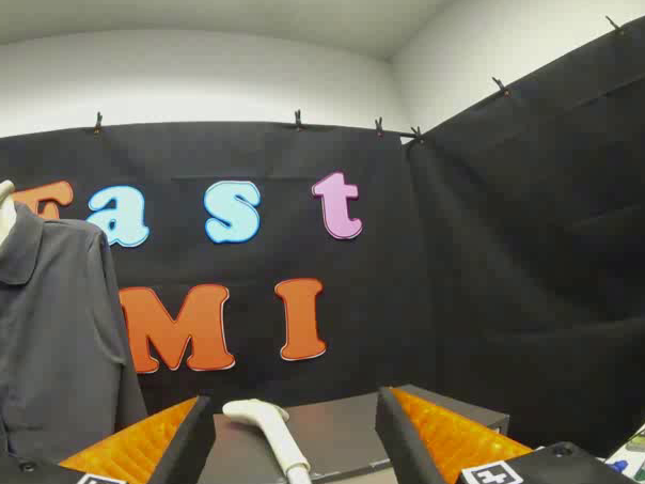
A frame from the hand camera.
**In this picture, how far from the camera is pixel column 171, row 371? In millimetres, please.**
968

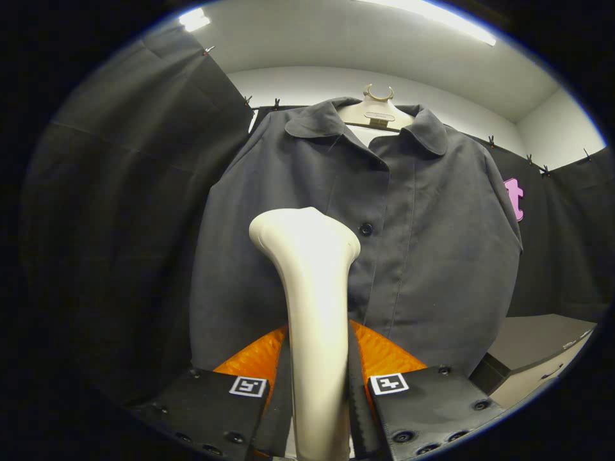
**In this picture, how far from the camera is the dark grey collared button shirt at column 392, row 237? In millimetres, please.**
230

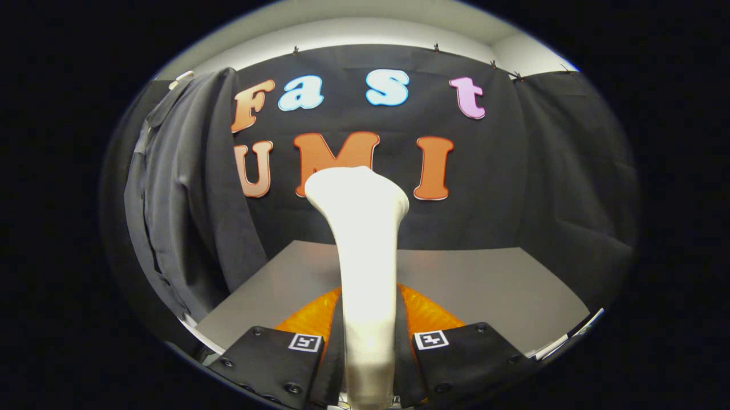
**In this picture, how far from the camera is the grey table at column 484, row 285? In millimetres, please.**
235

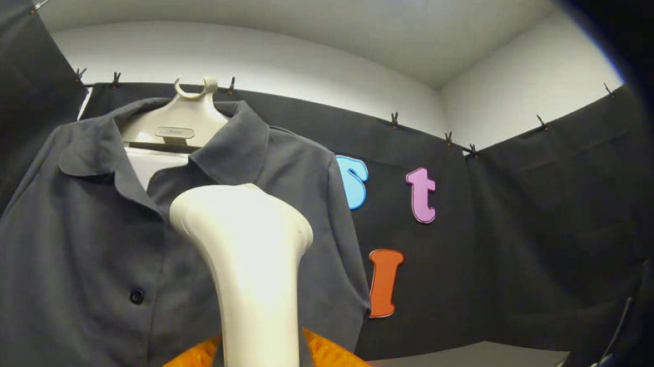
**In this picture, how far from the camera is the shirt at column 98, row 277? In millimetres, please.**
177

